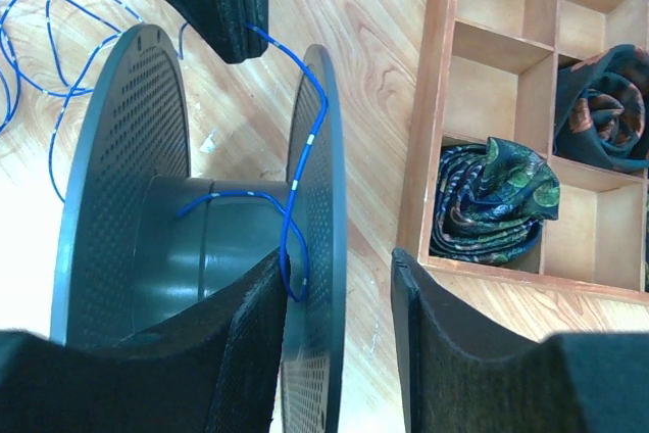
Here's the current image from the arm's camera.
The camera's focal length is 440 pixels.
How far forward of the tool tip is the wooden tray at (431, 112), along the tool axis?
Around 160 mm to go.

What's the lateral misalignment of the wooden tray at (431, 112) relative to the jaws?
From here, 55 mm to the right.

